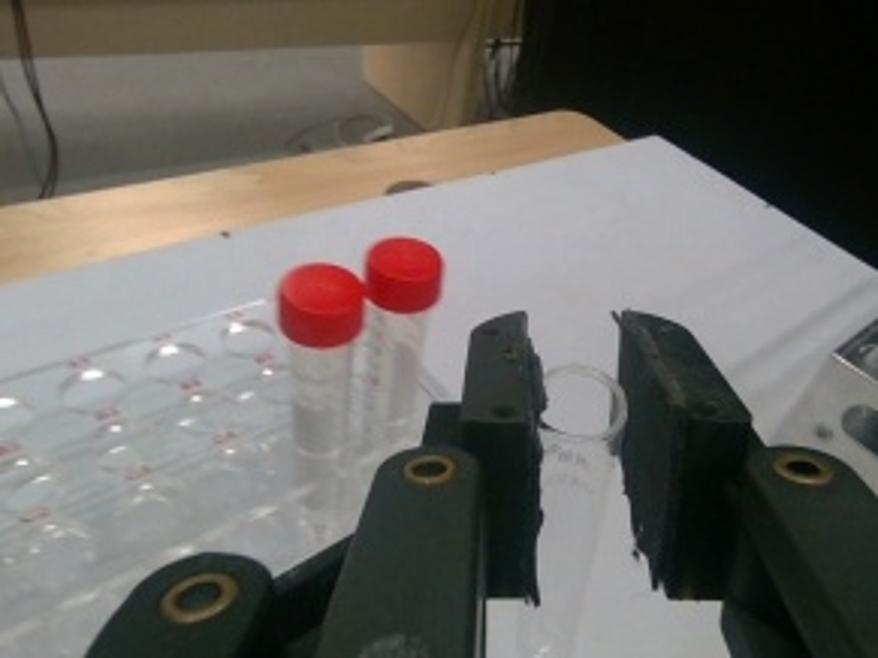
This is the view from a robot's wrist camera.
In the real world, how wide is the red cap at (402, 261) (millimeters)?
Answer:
19 millimeters
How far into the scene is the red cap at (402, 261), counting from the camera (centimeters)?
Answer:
17.2 centimeters
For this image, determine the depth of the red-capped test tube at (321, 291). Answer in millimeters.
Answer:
158 millimeters
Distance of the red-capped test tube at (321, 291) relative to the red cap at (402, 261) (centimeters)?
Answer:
2.5 centimeters
